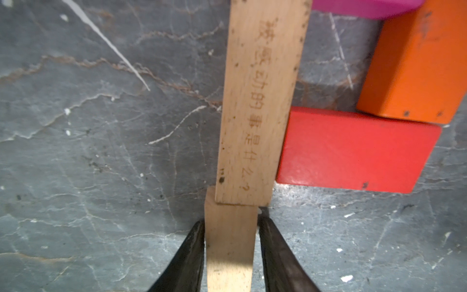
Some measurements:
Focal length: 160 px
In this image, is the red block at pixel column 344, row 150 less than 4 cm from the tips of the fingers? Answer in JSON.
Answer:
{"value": false}
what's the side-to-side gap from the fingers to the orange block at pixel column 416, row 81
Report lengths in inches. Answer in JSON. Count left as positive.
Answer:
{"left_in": -2.5}
